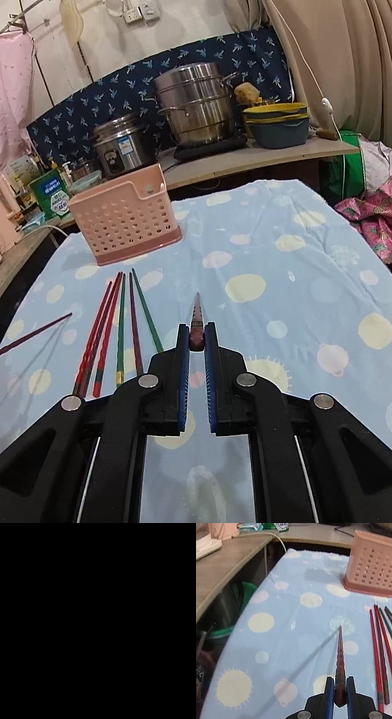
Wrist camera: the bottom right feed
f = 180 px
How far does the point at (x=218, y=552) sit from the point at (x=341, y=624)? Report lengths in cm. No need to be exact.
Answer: About 48 centimetres.
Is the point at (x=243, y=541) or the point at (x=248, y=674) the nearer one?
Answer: The point at (x=248, y=674).
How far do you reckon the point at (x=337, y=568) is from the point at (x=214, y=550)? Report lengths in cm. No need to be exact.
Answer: About 42 centimetres.
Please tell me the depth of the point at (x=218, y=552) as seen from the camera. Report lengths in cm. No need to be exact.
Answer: About 53 centimetres.
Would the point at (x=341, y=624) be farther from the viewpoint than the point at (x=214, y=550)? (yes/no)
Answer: No.
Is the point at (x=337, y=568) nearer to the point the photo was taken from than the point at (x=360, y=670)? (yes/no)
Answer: No.
